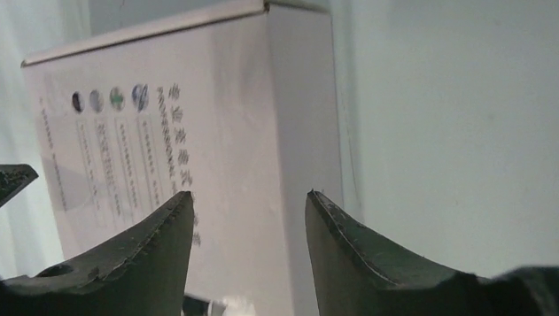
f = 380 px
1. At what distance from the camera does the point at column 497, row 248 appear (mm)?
About 186 millimetres
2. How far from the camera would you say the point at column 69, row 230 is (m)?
About 0.273 metres
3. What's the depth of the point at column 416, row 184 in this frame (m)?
About 0.198 metres
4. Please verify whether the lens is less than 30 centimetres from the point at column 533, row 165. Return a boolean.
True
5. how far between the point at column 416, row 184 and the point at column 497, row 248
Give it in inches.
About 1.8 inches
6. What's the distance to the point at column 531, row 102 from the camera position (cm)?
About 16.6 centimetres
